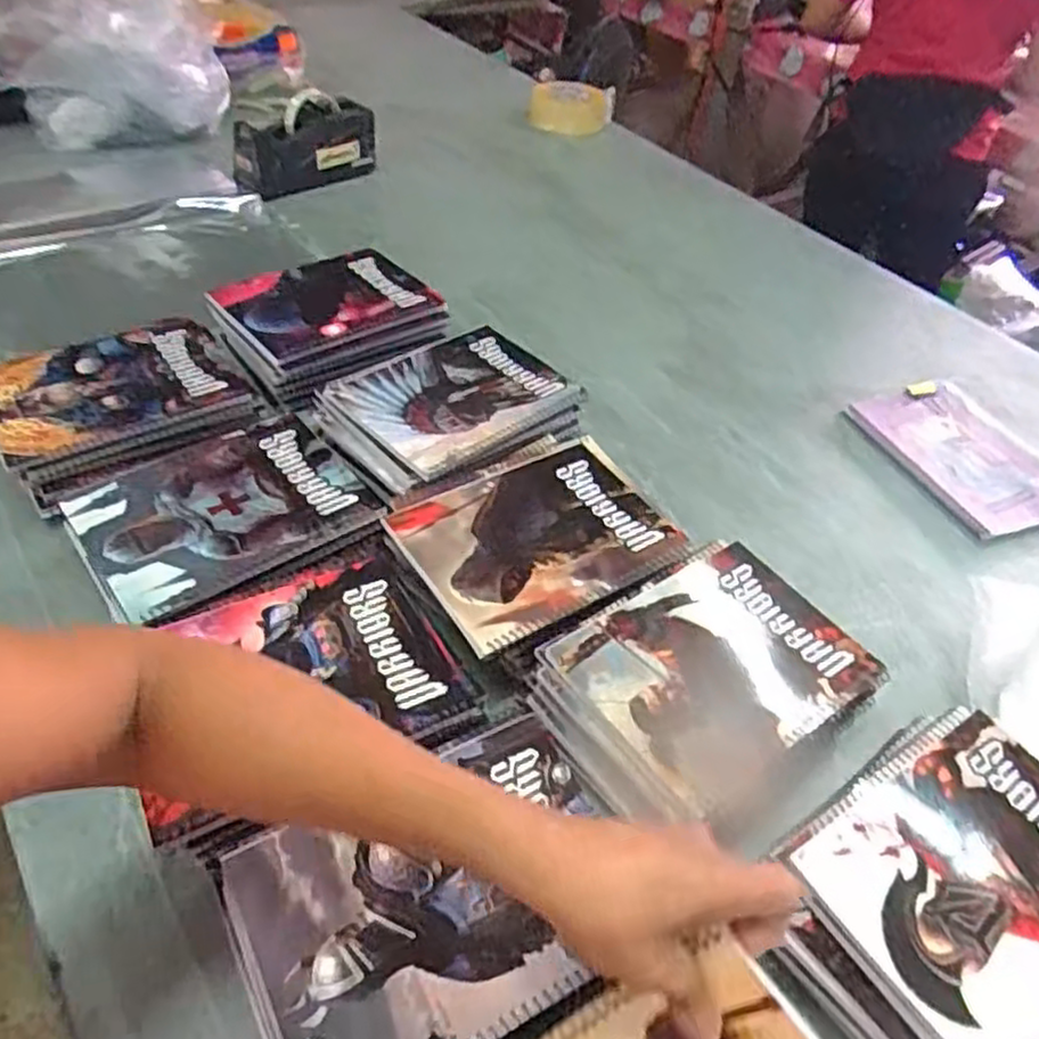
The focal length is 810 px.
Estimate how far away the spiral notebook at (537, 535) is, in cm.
63.8
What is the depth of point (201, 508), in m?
0.62
